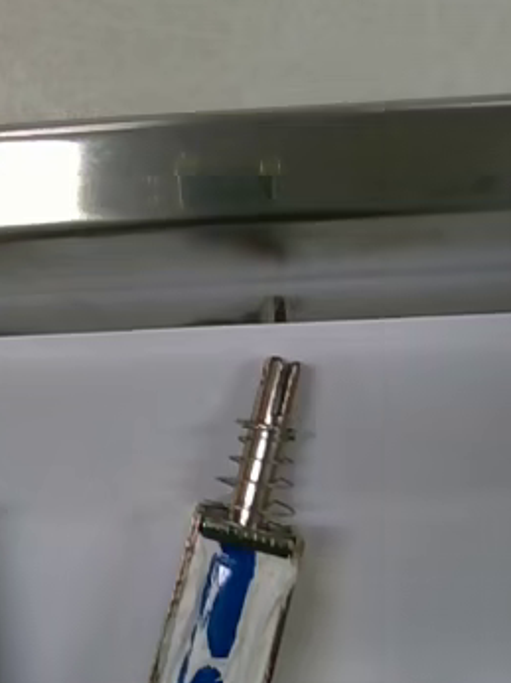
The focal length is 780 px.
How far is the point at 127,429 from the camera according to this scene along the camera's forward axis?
0.114 meters

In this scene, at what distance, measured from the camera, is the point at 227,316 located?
112 mm

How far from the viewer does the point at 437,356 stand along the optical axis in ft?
0.380

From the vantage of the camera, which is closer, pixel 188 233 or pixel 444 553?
pixel 188 233

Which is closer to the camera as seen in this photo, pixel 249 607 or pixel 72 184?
pixel 72 184

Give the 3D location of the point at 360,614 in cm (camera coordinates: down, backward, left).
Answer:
(4.2, -11.6, -1.6)

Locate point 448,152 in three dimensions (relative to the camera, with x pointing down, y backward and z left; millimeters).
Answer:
(-20, -85, -20)

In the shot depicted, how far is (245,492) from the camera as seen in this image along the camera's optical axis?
0.363ft

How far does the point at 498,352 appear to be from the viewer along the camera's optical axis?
116 millimetres

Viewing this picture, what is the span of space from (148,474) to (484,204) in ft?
0.197

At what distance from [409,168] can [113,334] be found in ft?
0.164

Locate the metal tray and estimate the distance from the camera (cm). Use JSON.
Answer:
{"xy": [229, 180], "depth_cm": 8.4}

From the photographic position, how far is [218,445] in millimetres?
115

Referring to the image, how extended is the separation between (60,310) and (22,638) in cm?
5.1

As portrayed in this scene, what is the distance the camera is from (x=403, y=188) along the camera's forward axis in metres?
0.085

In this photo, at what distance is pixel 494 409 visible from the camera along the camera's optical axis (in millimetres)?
116
